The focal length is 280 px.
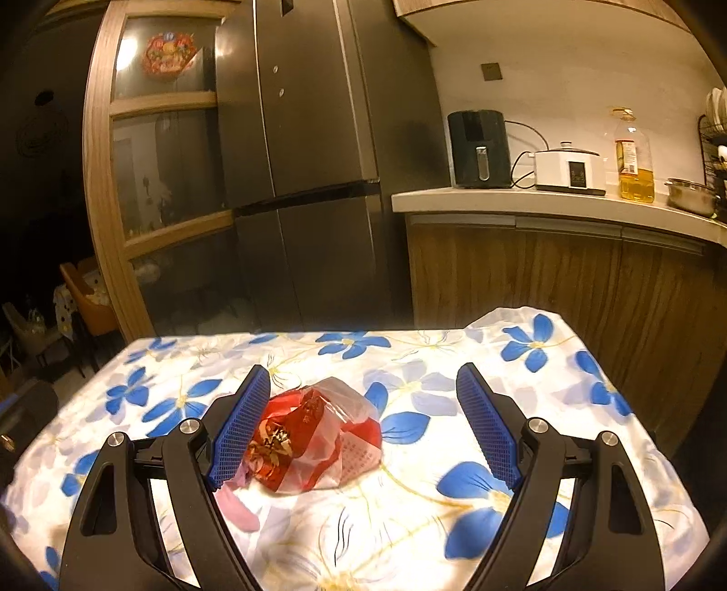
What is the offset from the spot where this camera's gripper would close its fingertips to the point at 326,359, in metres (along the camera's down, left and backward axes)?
(0.035, 0.042, -0.189)

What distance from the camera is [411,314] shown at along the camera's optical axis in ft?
2.995

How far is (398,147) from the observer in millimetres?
766

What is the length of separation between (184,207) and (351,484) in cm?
123.9

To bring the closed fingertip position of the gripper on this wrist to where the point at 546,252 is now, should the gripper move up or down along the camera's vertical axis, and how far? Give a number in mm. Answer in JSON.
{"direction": "up", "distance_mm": 147}

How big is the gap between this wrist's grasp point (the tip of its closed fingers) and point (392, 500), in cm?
9.7

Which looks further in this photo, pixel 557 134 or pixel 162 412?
pixel 557 134

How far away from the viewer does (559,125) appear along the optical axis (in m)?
0.763

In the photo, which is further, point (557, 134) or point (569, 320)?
point (557, 134)

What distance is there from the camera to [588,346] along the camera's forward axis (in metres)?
0.574

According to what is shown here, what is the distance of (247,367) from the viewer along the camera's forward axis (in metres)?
0.313

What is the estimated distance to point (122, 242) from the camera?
749mm

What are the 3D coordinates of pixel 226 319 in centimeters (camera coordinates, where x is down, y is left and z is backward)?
(10.5, 64.1, -122.6)

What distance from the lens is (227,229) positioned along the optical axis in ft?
3.739

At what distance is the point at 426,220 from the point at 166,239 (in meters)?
0.964

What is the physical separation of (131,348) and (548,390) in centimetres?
65.0

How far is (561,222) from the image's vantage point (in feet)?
1.737

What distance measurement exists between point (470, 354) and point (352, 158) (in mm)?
561

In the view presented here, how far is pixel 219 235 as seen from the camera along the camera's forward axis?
3.691ft

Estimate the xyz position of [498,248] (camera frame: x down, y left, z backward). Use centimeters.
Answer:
(-12.6, -35.3, -65.5)

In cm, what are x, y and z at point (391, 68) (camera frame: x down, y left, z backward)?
(-74.1, -9.8, -68.3)

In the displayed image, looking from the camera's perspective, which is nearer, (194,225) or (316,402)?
(316,402)

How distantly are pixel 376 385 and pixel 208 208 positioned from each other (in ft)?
3.915

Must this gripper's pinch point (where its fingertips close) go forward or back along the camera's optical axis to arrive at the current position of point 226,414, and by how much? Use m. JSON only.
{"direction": "back", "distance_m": 0.051}

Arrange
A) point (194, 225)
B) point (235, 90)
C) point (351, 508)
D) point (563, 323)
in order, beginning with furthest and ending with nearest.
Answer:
point (194, 225), point (235, 90), point (563, 323), point (351, 508)

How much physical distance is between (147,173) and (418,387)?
4.016 feet

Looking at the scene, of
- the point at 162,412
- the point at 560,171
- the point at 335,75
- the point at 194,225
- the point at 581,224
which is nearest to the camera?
the point at 162,412
